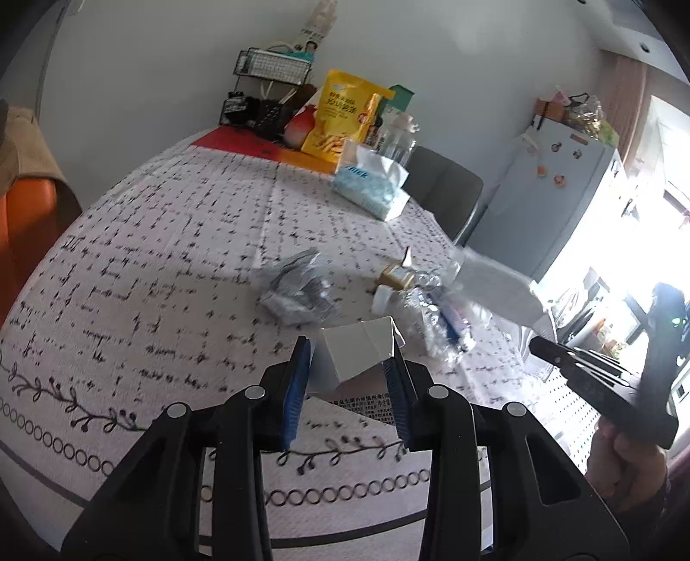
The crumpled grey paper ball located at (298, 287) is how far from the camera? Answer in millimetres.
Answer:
Estimated at 209mm.
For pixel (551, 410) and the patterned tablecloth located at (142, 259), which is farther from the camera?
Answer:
Pixel (551, 410) is further.
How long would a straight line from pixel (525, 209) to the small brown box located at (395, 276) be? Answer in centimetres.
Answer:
Best guess: 121.1cm.
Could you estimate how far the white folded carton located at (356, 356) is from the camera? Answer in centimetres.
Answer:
I'd estimate 10.6cm.
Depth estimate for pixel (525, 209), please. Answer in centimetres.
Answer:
Approximately 108.5cm.
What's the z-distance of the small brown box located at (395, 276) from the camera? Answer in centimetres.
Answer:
The camera is 30.0cm from the small brown box located at (395, 276).
